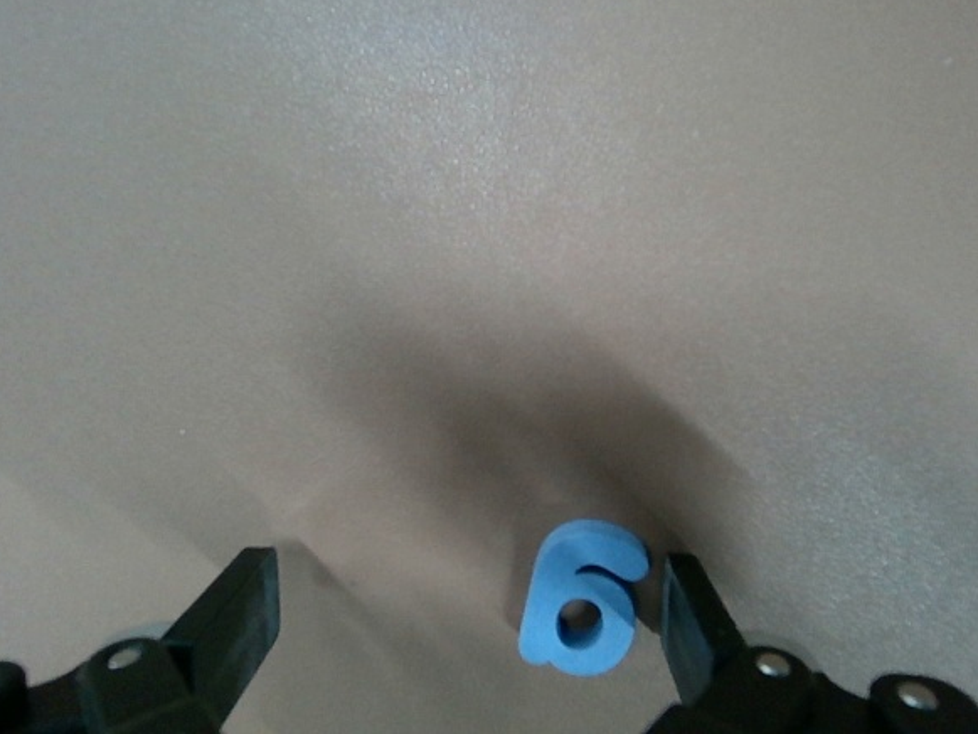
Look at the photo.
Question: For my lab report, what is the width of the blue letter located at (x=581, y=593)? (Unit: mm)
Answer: ~24 mm

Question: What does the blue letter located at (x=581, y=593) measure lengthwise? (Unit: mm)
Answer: ~35 mm

